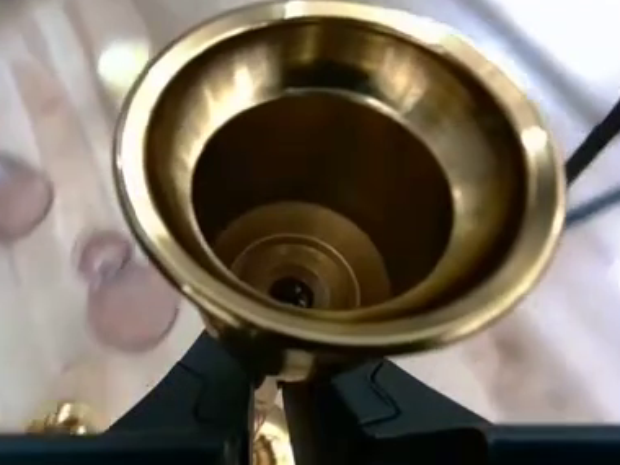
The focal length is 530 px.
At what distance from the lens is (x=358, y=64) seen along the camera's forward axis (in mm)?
82

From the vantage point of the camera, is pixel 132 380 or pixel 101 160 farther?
pixel 101 160

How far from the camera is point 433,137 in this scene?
0.272ft

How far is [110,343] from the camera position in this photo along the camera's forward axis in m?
0.361

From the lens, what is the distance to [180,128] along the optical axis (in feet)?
0.239

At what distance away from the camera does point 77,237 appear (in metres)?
0.397

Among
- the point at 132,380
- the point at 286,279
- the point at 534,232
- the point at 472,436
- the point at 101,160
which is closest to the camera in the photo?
the point at 472,436

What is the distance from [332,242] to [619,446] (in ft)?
0.206

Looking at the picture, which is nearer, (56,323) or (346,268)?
(346,268)

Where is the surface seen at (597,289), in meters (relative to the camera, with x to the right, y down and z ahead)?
(0.203, 0.041, 0.416)

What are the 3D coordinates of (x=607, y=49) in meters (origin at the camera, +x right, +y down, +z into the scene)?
(0.162, -0.101, 0.321)

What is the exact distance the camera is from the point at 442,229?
81 mm

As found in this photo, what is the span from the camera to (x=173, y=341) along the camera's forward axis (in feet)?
1.201

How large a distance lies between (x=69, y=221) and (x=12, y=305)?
0.079 meters

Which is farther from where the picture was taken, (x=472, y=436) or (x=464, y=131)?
(x=464, y=131)

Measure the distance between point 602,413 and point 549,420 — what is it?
3.5 centimetres

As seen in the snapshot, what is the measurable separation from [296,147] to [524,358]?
0.345 meters

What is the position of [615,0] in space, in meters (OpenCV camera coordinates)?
(0.176, -0.135, 0.341)

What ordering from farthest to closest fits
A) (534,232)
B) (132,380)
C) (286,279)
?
(132,380), (286,279), (534,232)

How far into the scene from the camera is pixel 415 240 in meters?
0.087

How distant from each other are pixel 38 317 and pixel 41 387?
0.052 meters

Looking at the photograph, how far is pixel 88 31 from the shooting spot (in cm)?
50.2
